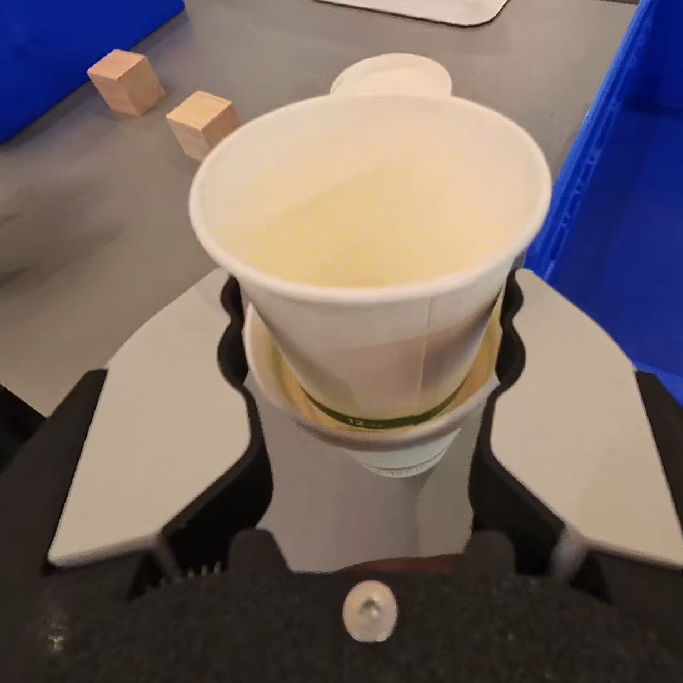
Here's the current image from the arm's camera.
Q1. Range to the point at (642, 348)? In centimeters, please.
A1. ~24.3 cm.

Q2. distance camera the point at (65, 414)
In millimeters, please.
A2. ~83 mm.

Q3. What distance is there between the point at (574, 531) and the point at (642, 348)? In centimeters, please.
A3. ~23.0 cm.

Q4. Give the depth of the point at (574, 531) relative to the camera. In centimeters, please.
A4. ~6.1 cm.

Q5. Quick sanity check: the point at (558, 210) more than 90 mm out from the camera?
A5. Yes.

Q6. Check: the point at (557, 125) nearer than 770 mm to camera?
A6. Yes.

